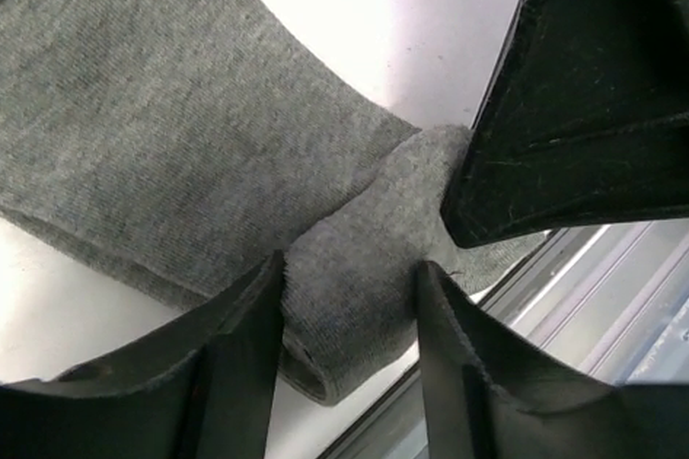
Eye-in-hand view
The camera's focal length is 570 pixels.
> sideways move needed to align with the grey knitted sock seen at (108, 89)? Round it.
left 6 centimetres
